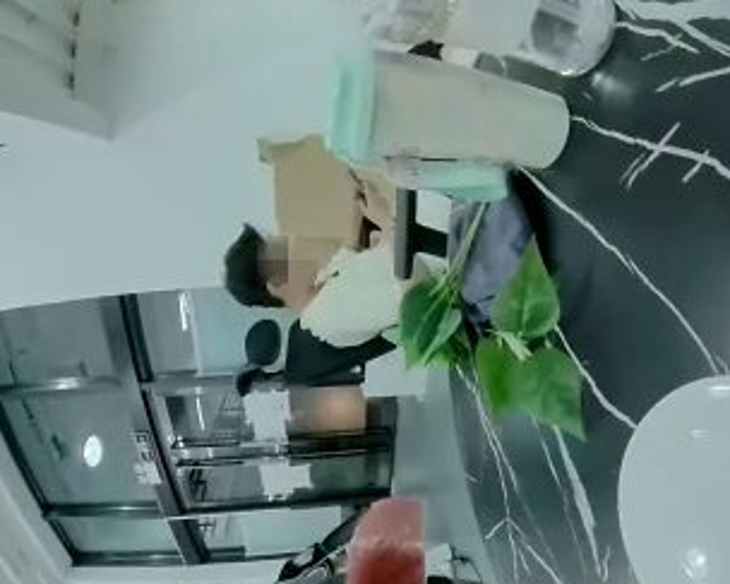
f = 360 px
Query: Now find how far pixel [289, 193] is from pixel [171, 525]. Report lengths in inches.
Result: 157.0 inches
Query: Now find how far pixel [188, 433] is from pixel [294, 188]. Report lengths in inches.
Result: 105.1 inches
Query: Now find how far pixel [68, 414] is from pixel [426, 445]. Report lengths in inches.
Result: 149.4 inches
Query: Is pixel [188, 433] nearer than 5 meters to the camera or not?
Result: yes
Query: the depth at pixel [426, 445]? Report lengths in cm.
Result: 274.4 centimeters
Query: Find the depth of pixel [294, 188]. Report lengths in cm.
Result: 278.4 centimeters
